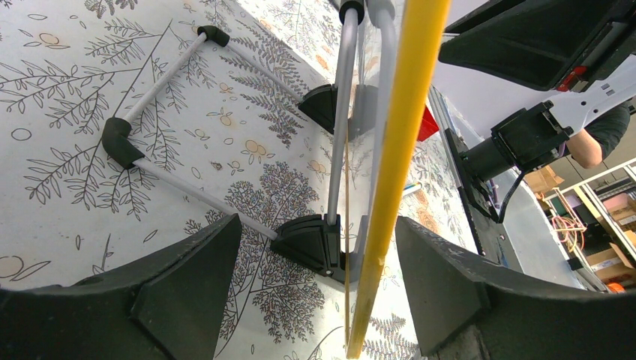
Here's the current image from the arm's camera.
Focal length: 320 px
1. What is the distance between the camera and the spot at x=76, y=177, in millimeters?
approximately 135mm
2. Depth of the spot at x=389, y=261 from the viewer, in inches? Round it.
approximately 10in
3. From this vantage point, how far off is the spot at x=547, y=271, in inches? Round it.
approximately 24in
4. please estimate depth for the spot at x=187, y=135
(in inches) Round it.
approximately 7in
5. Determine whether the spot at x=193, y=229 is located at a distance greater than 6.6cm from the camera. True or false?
true
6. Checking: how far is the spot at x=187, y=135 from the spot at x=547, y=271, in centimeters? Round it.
approximately 68cm
